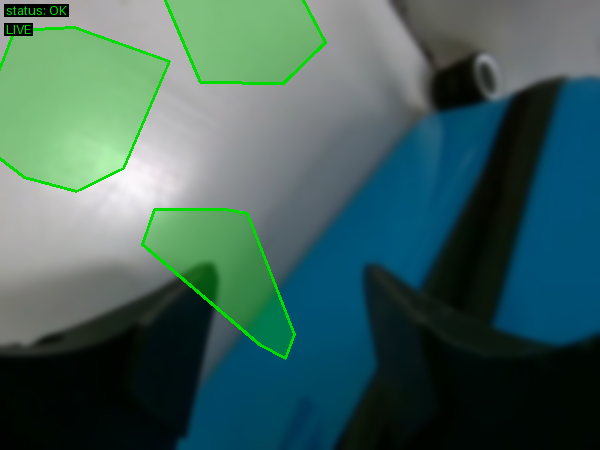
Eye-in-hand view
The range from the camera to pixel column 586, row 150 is 6.8 inches.
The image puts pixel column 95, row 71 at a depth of 6.1 inches.
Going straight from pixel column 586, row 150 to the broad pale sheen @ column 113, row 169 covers 8.7 inches.
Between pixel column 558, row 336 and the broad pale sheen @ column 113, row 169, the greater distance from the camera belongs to the broad pale sheen @ column 113, row 169.
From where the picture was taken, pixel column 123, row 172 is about 6.5 inches away.
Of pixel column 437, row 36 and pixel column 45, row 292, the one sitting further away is pixel column 437, row 36.
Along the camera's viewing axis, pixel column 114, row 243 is 6.5 inches out.
